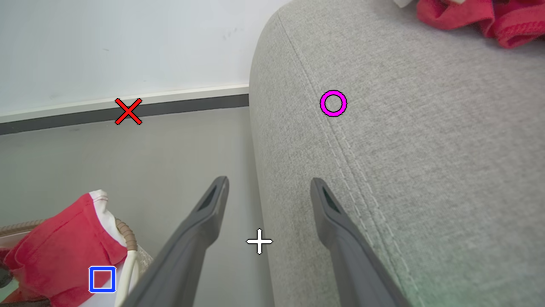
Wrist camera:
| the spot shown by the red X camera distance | 58.5 centimeters. |
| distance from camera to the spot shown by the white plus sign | 40.1 centimeters. |
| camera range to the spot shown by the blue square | 27.2 centimeters. |
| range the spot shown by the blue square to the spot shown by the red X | 47.9 centimeters. |
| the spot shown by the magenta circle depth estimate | 12.8 centimeters. |
